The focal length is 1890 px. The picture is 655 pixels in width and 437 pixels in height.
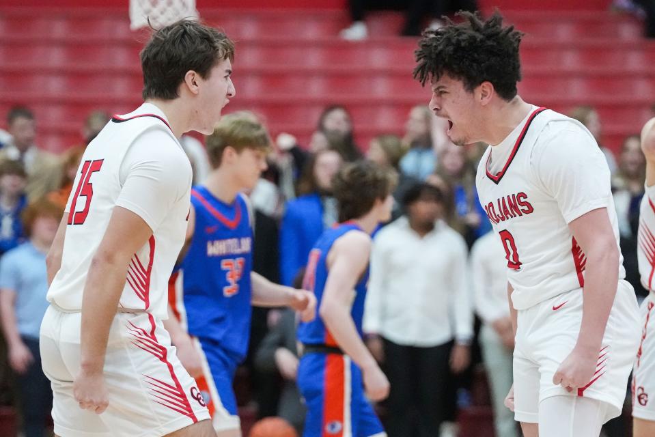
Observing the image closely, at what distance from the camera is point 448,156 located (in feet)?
53.2

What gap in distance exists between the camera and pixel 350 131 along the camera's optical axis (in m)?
17.6

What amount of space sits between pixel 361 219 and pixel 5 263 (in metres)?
4.13

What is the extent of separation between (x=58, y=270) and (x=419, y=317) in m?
7.50

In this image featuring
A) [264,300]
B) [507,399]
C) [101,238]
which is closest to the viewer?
[101,238]

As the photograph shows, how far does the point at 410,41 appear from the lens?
24.3m

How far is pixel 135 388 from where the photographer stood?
630 centimetres

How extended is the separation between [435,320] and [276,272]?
1.84 meters

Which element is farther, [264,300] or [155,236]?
[264,300]

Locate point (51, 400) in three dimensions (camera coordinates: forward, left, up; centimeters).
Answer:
(1434, 209, -138)

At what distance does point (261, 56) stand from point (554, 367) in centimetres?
1779

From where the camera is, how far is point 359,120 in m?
23.1

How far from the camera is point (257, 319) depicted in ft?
50.3

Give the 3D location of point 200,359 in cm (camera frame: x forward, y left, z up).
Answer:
(953, 64, -71)

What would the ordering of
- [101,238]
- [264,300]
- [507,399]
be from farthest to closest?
[264,300] > [507,399] > [101,238]

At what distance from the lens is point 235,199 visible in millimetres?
10266

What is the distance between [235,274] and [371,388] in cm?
99

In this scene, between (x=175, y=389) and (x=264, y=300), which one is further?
(x=264, y=300)

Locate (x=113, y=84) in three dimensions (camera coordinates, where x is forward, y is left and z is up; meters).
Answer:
(23.78, 2.69, 1.69)

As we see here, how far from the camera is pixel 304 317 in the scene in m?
9.73

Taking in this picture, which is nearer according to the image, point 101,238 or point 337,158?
point 101,238

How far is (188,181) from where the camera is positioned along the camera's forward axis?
6.43 meters

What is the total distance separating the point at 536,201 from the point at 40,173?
32.3 feet
